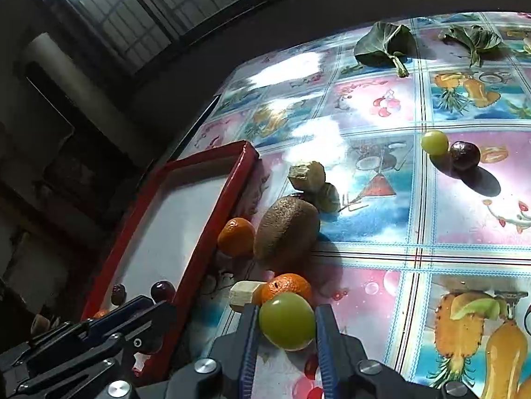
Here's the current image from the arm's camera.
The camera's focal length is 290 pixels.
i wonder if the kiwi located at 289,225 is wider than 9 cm no
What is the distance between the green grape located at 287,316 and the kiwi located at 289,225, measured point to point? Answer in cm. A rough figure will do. I'd say 11 cm.
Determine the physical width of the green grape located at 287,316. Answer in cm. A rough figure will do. Around 2 cm, I'd say.
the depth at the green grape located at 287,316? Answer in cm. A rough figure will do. Somewhere near 11 cm.
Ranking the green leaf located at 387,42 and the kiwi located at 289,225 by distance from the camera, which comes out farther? It would be the green leaf.
